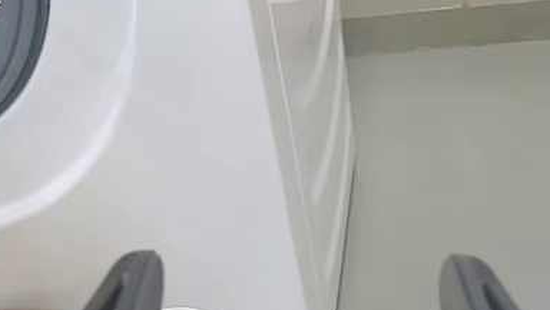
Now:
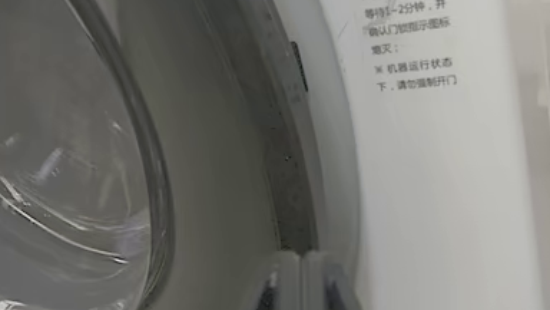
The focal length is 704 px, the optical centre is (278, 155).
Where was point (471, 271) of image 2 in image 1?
[210, 20]
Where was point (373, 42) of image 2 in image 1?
out of view
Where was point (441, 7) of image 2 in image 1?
out of view
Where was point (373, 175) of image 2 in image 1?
out of view
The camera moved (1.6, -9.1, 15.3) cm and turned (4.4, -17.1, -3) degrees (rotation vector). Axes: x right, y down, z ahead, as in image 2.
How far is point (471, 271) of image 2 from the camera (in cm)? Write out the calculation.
Same point in image 1: (210, 20)
Lens distortion: small
With the camera's turn undone = (210, 20) rotated by (-4.4, 17.1, 3) degrees = (428, 76)
Disparity in y = 76 - 271 = -195 px
Pixels from centre = 76 - 155 = -79 px
Depth = (focal length * move down - pixels from centre * move ahead) / disparity = (704 * (-9.1) - (-79) * 15.3) / (-195) = (-6406.4 - (-1208.7)) / (-195) = -5197.7 / (-195) = 26.7 cm
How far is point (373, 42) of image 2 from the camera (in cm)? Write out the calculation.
Same point in image 1: out of view, so can't triangulate
Depth by eye ~ 24.0 cm
